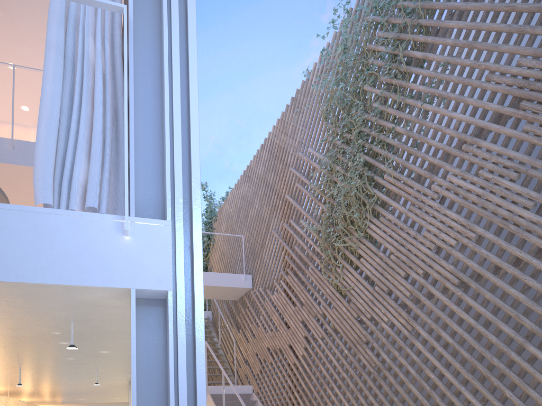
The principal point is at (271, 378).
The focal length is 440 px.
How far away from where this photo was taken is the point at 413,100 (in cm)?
269

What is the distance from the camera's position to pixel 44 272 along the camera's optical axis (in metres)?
0.90

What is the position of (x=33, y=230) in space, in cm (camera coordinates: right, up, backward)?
(-49, 31, -90)

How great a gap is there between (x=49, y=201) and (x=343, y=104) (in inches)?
119

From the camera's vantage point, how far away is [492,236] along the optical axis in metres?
2.18

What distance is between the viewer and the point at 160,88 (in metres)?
1.10

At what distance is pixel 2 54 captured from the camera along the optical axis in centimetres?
322

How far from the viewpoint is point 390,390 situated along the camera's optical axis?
2875 millimetres

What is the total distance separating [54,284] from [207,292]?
4480 mm

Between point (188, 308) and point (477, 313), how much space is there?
1.85 metres

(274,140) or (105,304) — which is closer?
(105,304)

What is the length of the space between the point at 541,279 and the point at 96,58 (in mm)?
3357

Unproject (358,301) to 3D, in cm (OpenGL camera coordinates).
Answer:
(64, 56, -321)

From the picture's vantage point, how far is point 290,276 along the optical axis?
4.21m

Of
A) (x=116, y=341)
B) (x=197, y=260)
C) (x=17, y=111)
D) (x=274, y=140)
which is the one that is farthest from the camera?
(x=274, y=140)

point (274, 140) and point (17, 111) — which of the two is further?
point (274, 140)

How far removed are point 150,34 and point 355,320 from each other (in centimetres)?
237

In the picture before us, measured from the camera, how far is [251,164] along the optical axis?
208 inches

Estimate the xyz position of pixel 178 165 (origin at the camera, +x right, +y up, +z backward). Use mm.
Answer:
(-215, 495, -1014)

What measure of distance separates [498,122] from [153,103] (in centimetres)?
204

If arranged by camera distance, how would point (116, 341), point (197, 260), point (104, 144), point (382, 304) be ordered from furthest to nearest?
1. point (382, 304)
2. point (116, 341)
3. point (104, 144)
4. point (197, 260)

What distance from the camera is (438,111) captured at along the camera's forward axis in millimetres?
2502

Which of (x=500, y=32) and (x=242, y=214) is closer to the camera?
(x=500, y=32)
